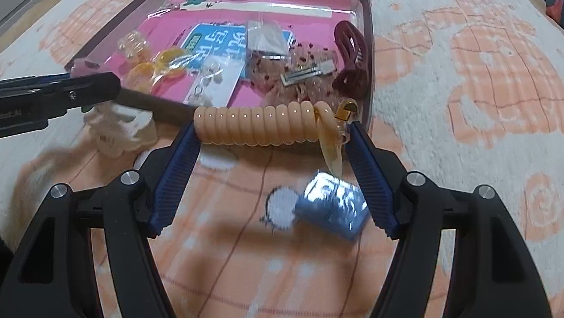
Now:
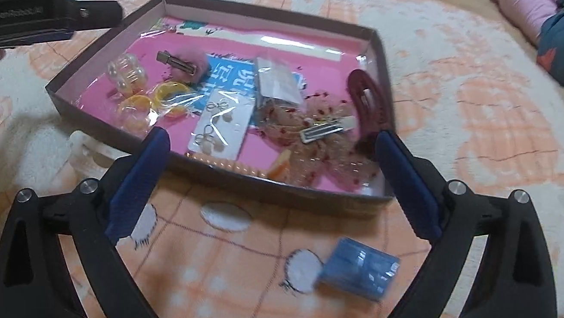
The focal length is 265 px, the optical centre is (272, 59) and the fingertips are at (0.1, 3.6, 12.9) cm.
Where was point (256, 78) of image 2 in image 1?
[246, 36]
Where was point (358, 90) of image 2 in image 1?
[343, 39]
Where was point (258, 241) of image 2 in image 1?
[242, 179]
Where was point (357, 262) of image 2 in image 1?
[333, 202]
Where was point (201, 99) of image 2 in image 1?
[199, 59]
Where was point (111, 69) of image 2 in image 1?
[120, 44]
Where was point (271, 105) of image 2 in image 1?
[258, 57]
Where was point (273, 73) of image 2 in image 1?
[260, 30]
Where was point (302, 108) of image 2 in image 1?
[285, 57]
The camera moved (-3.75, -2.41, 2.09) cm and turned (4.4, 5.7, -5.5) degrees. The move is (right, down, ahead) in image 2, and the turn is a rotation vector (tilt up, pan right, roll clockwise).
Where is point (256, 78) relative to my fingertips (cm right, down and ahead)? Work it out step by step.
In image 1: (246, 36)
Lens distortion: small
Corrected for the turn = (246, 36) rotated by (-4.4, -5.7, 5.5) degrees = (221, 53)
Disparity in x = 221 - 256 = -35 px
Pixels from centre = 221 - 272 = -51 px
Depth = (focal length * move right - pixels from centre * move ahead) / disparity = (265 * (-3.75) - (-51) * 2.09) / (-35) = (-993.75 - (-106.59)) / (-35) = -887.16 / (-35) = 25.3 cm
Right of the camera = (x - centre x) * depth / focal length = (256 - 272) * 25.3 / 265 = -1.5 cm
Down from the camera = (y - centre y) * depth / focal length = (78 - 59) * 25.3 / 265 = 1.8 cm
From the fingertips = (right, down, depth) - fingertips = (-1.5, 1.8, 25.3) - (0.1, 3.6, 12.9) = (-1.6, -1.8, 12.4) cm
If I closed now, would that point be between the fingertips? no
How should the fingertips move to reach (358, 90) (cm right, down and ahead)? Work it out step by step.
In image 1: (343, 39)
Lens distortion: small
Corrected for the turn = (343, 39) rotated by (-4.4, -5.7, 5.5) degrees = (316, 65)
Disparity in x = 316 - 358 = -42 px
Pixels from centre = 316 - 272 = 44 px
Depth = (focal length * move right - pixels from centre * move ahead) / disparity = (265 * (-3.75) - 44 * 2.09) / (-42) = (-993.75 - 91.96) / (-42) = -1085.71 / (-42) = 25.9 cm
Right of the camera ~ 8.8 cm
Down from the camera ~ 3.2 cm
From the fingertips = (right, down, depth) - fingertips = (8.8, 3.2, 25.9) - (0.1, 3.6, 12.9) = (8.7, -0.4, 13.0) cm
If I closed now, would that point be between the fingertips? no
